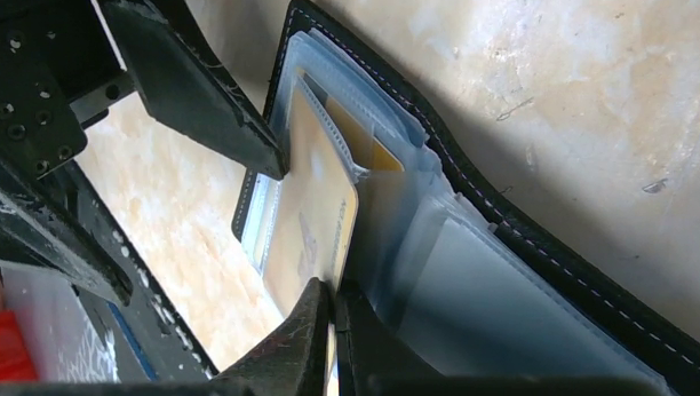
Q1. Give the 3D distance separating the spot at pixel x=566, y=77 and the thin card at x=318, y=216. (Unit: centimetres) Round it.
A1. 7

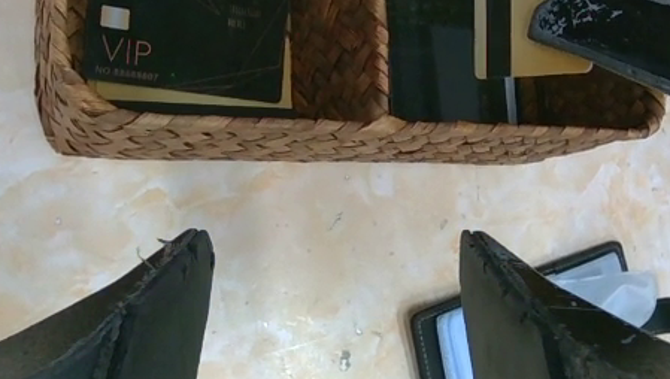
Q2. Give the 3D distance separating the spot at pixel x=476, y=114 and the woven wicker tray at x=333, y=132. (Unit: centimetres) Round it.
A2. 13

